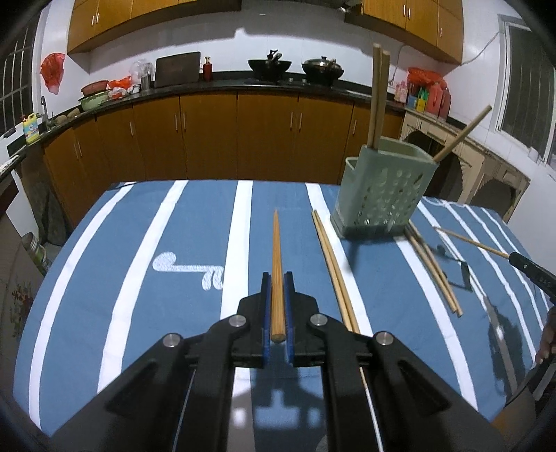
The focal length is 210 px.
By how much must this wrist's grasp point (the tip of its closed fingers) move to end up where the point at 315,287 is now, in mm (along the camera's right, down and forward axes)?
(45, 37, 111)

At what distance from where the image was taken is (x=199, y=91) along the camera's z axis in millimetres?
1076

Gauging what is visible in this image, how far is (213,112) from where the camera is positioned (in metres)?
1.183

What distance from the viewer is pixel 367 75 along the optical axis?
1.472m

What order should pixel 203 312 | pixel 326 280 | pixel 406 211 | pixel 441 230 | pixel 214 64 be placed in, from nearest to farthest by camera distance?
pixel 203 312 < pixel 326 280 < pixel 406 211 < pixel 441 230 < pixel 214 64

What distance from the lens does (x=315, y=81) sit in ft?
4.267

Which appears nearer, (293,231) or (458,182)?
(293,231)

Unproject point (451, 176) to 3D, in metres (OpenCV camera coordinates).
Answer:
(1.667, -0.482, 1.499)

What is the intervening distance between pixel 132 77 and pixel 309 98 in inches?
63.93

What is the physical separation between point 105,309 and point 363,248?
1.181 feet

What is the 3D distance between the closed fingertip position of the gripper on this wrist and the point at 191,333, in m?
0.124

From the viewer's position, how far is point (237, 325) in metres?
0.072

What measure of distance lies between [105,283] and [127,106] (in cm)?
149.0

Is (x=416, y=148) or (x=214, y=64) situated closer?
(x=416, y=148)

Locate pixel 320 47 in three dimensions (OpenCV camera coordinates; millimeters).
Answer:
(363, -1532, 1314)

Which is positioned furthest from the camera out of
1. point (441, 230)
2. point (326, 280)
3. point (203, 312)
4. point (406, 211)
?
point (441, 230)

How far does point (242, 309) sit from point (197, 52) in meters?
2.012

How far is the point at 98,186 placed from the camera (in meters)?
1.243

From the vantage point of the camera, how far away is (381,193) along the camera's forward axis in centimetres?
25.9

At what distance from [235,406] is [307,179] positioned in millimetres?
1552

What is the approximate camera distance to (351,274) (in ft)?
0.853

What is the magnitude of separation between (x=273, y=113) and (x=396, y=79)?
140.1cm

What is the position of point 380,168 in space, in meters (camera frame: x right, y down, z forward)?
(0.124, -0.070, 0.230)

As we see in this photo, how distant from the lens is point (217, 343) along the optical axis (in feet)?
0.201

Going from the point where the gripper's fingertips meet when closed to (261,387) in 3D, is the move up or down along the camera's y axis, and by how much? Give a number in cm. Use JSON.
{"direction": "down", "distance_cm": 10.8}

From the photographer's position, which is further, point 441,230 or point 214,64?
point 214,64

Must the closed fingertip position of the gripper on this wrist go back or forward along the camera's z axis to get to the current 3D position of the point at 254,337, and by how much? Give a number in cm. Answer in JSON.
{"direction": "back", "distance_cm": 6.2}
